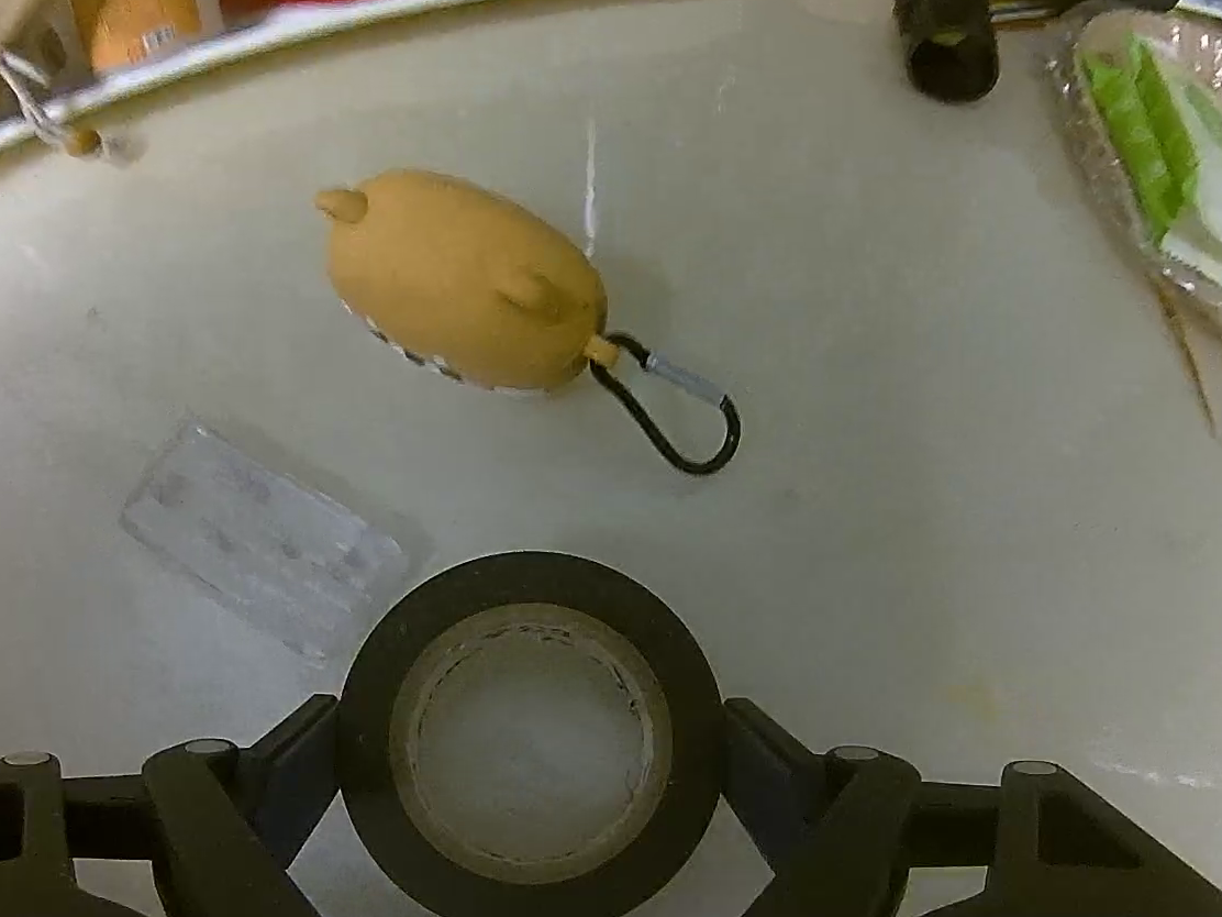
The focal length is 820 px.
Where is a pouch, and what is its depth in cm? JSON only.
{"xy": [467, 291], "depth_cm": 16.3}
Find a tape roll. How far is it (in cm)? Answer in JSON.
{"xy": [533, 742], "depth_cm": 17.5}
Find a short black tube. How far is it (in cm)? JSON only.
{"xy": [945, 33], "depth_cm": 24.1}
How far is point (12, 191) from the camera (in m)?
0.243
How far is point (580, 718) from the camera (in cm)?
17.7
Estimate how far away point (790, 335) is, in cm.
21.7
